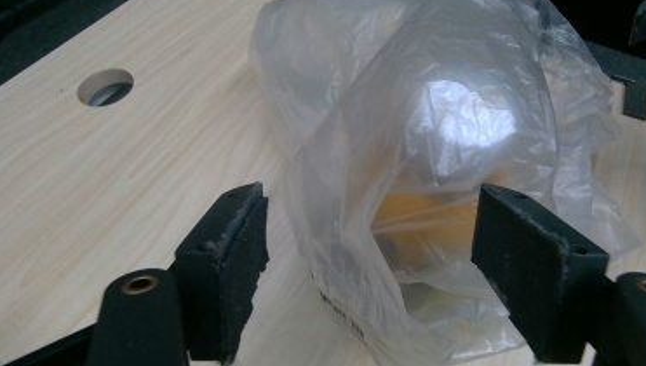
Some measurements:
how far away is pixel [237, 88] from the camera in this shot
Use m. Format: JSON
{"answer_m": 0.352}
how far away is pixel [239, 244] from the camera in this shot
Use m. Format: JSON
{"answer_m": 0.081}
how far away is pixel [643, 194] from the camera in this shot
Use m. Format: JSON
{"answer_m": 0.283}
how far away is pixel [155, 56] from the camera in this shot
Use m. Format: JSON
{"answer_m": 0.378}
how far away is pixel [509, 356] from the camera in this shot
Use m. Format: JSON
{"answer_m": 0.225}
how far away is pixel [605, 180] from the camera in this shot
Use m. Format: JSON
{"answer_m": 0.290}
